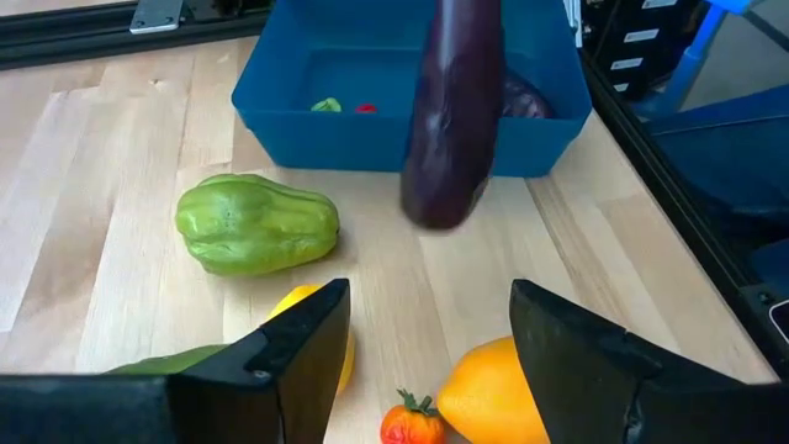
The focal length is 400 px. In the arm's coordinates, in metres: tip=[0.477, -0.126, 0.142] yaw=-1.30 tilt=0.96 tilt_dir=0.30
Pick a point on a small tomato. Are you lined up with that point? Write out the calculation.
Small tomato: at (413, 423)
Where the gripper would land if lowered straight down: (429, 404)
Offset right in the image ≈ -0.009 m
Offset up in the image ≈ -0.013 m
Image right, in the arm's axes = (cos(yaw), sin(yaw)) = (cos(-1.30), sin(-1.30)) = (0.267, -0.964)
Image up, in the arm's axes = (-sin(yaw), cos(yaw)) = (0.964, 0.267)
Move = offset right × image right + offset up × image up = -0.009 × (0.267, -0.964) + (-0.013) × (0.964, 0.267) = (-0.015, 0.005) m
Target = tip + move = (0.477, -0.126) + (-0.015, 0.005) = (0.462, -0.121) m
Length of the move = √((-0.015)² + 0.005²) = 0.016 m
Lined up (within 0.02 m)? 0.016 < 0.02, so yes
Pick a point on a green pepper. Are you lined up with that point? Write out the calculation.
Green pepper: at (257, 222)
Where the gripper would land if lowered straight down: (429, 404)
Offset right in the image ≈ -0.102 m
Offset up in the image ≈ 0.097 m
Image right, in the arm's axes = (cos(yaw), sin(yaw)) = (cos(-1.30), sin(-1.30)) = (0.267, -0.964)
Image up, in the arm's axes = (-sin(yaw), cos(yaw)) = (0.964, 0.267)
Move = offset right × image right + offset up × image up = -0.102 × (0.267, -0.964) + 0.097 × (0.964, 0.267) = (0.066, 0.124) m
Target = tip + move = (0.477, -0.126) + (0.066, 0.124) = (0.543, -0.002) m
Length of the move = √(0.066² + 0.124²) = 0.140 m
Lined up (within 0.02 m)? 0.140 ≥ 0.02, so no
